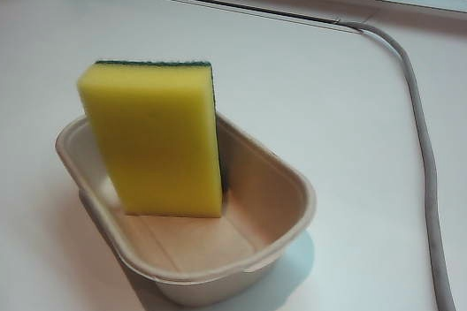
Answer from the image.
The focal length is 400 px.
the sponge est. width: 2.8 inches
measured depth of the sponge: 8.7 inches
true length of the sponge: 4.0 inches
